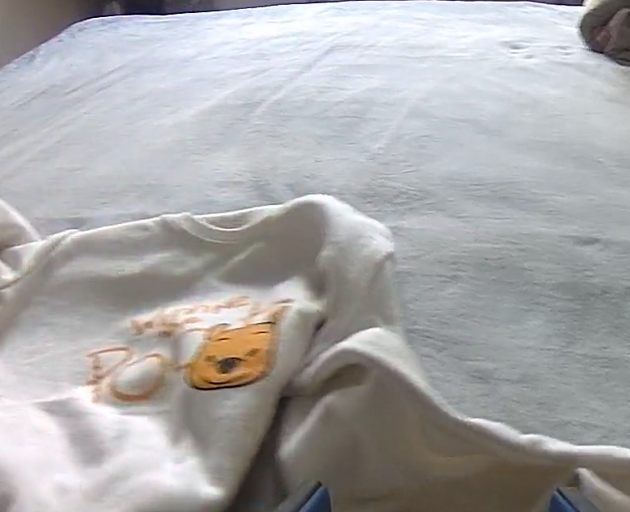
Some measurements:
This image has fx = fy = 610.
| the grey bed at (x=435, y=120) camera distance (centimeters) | 62.2 |
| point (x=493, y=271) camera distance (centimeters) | 37.6 |
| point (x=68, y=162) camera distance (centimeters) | 67.1 |
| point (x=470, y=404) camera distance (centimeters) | 28.1 |
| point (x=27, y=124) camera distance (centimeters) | 87.1 |
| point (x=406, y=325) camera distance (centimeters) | 34.2 |
